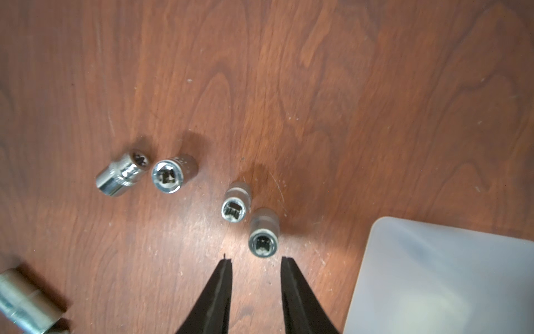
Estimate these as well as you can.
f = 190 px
Only counting the approach direction, the storage box seen at (433, 275) is forward of the fingertip plane by 1.5 centimeters.
To be in line with the storage box seen at (433, 275), the fingertips should slide 11.0 centimeters right.
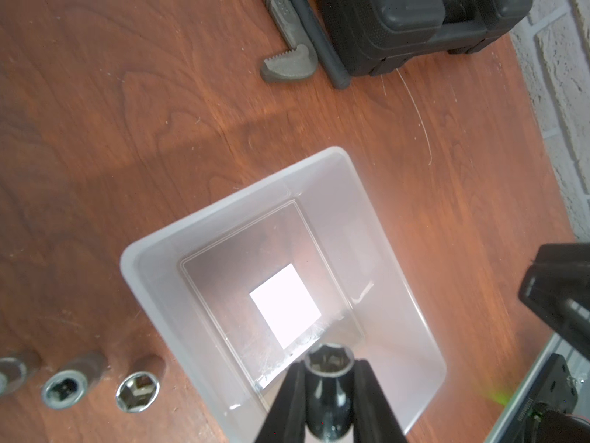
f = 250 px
To be in line with the socket seen at (328, 387), the fingertips should slide 0.1 centimeters left.
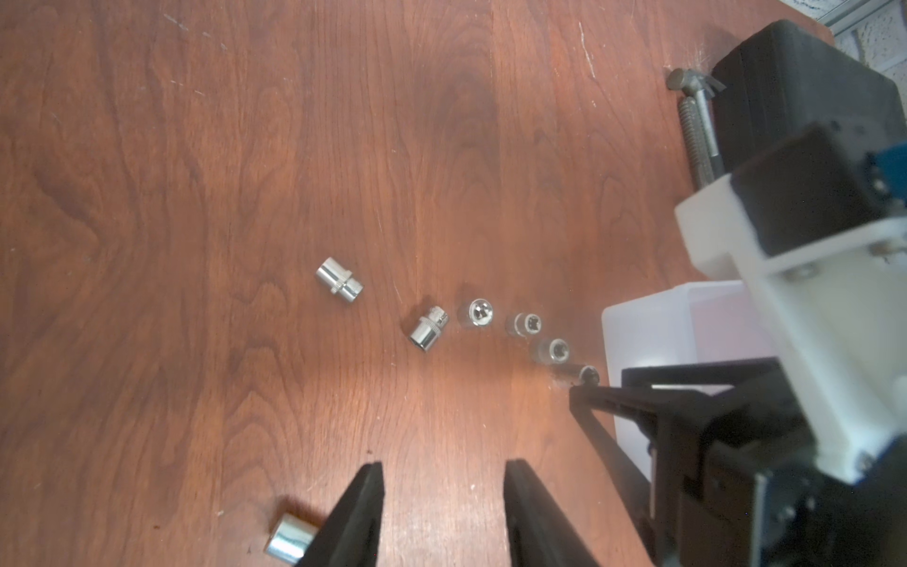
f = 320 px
To be in line with the hammer seen at (704, 107), the fingertips should slide 26.3 centimeters right.
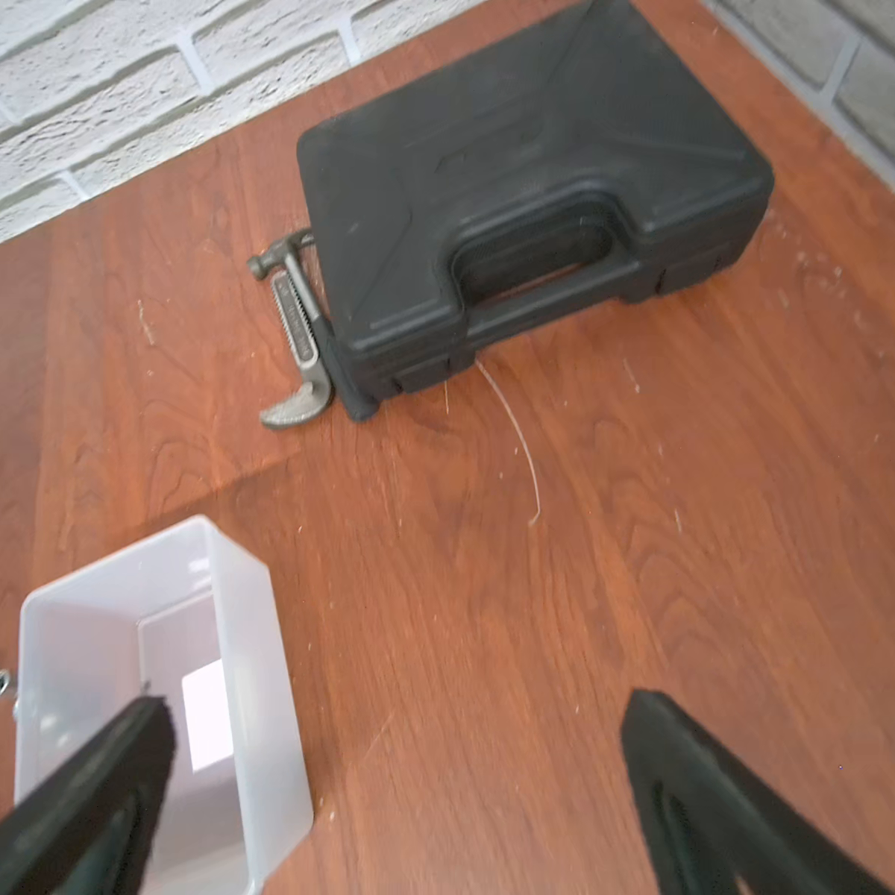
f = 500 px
To be in line with the storage box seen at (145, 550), the fingertips should slide 12.8 centimeters left.
